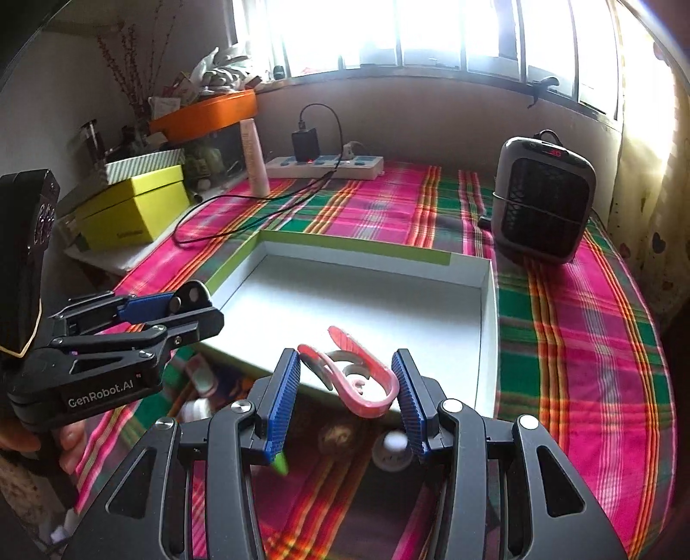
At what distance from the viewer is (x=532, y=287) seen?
22.3cm

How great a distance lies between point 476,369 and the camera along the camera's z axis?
0.562 feet

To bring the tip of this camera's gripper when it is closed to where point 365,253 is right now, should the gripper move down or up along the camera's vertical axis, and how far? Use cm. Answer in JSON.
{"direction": "up", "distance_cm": 7.1}

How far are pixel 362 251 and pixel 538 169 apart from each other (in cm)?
20.4

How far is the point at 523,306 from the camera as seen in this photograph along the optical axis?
0.682 feet

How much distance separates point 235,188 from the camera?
1.677 ft

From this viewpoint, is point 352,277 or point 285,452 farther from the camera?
point 352,277

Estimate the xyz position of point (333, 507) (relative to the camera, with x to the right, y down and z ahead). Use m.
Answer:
(-0.006, 0.130, 0.118)

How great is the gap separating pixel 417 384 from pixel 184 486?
0.280ft

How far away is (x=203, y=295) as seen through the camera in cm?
15.7

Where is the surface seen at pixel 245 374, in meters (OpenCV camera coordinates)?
(-0.070, 0.062, 0.176)

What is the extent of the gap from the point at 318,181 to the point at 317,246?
25.0 centimetres

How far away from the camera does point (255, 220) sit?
375 millimetres

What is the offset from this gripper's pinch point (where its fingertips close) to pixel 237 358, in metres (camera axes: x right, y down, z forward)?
(-0.070, 0.009, 0.031)

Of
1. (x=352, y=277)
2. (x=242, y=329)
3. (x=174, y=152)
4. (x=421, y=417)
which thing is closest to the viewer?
(x=421, y=417)

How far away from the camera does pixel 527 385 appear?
6.09 inches

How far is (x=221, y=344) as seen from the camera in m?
0.214

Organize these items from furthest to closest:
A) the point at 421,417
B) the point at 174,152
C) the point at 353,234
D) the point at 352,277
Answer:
the point at 174,152, the point at 353,234, the point at 352,277, the point at 421,417

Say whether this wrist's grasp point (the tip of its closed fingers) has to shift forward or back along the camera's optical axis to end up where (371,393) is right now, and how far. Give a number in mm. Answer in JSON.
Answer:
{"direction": "back", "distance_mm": 28}

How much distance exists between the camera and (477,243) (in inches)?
11.20

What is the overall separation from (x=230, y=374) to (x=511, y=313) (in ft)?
0.788

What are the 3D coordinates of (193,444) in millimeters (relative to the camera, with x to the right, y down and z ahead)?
(-45, 47, 61)

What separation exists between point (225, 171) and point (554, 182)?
642 mm

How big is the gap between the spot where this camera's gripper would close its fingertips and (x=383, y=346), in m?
0.075

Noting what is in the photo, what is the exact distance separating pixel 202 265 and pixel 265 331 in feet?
0.521

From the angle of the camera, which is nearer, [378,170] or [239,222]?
[239,222]

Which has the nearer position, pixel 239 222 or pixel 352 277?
pixel 352 277
